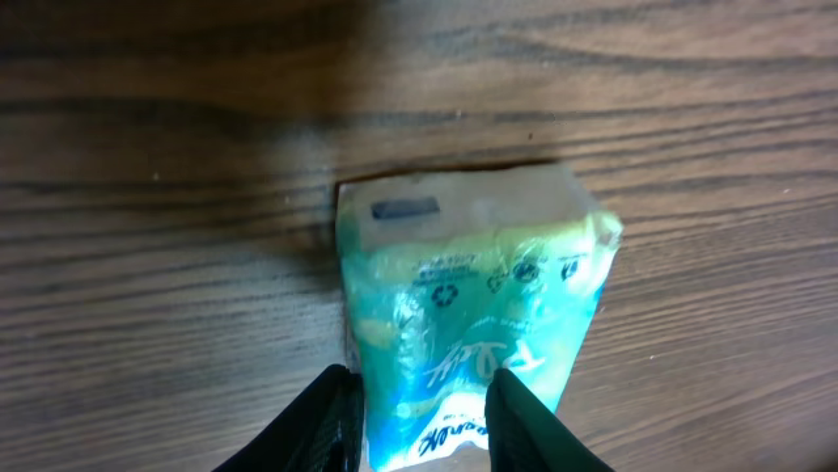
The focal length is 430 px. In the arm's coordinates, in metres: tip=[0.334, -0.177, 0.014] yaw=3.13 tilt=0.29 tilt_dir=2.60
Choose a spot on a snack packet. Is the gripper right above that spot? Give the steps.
Snack packet: pixel (478, 249)
Spot straight below the gripper: (416, 387)
Offset right in the image ≈ 0.011 m
Offset up in the image ≈ 0.038 m
Image right, in the arm's axes = (cos(yaw), sin(yaw)) = (cos(3.13), sin(3.13)) = (-1.000, 0.012)
Image up, in the arm's axes = (-sin(yaw), cos(yaw)) = (-0.012, -1.000)
Move = offset right · image right + offset up · image up = 0.011 · (-1.000, 0.012) + 0.038 · (-0.012, -1.000) = (-0.011, -0.038) m
Goal = tip + move = (0.334, -0.177) + (-0.011, -0.038) = (0.323, -0.215) m
Length of the move = √((-0.011)² + (-0.038)²) = 0.040 m
Lined up (within 0.02 m)? 0.040 ≥ 0.02, so no
